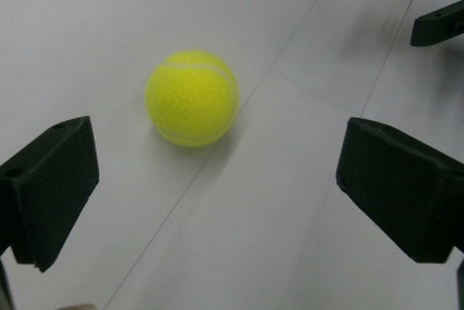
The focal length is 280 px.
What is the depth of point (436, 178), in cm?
6.2
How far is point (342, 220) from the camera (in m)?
0.20
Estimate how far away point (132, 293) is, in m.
0.17
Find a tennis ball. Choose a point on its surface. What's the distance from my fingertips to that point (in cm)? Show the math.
Where the fingertips would meet: pixel (212, 143), depth ≈ 10.8 cm
Tennis ball: pixel (193, 98), depth ≈ 17.1 cm
Ahead = object depth - fingertip depth = 17.1 - 10.8 = 6.3 cm
Right of the fingertips ≈ -0.8 cm
Down from the fingertips ≈ -3.0 cm
Total distance = √(ahead² + right² + down²) = √(6.3² + (-0.8)² + (-3.0)²) = 7.0 cm
